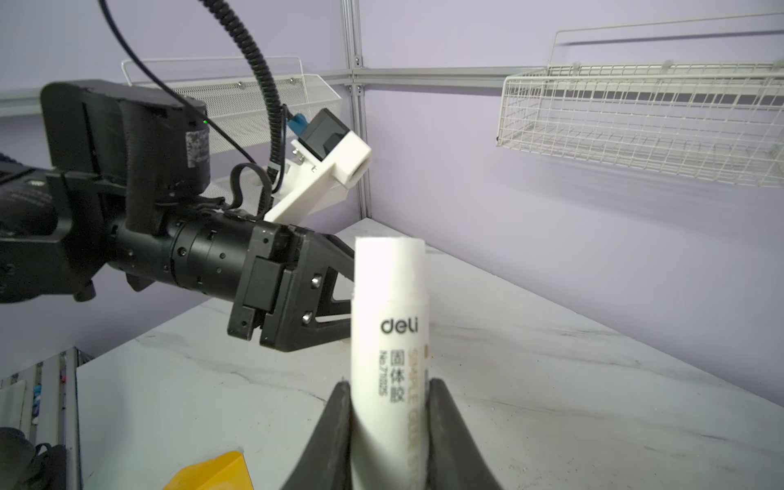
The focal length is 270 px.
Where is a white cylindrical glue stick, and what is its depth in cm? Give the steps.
Position in the image: (390, 303)
Edges: (351, 363), (425, 363)
Size in pixels = 425 - 351 = 74 px
Real size ~ 2.1 cm
Distance = focal length * real size / size in pixels = 270 * 2.1 / 74 = 7.7 cm
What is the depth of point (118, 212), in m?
0.178
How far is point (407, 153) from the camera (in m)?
0.745
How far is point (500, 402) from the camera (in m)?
0.411
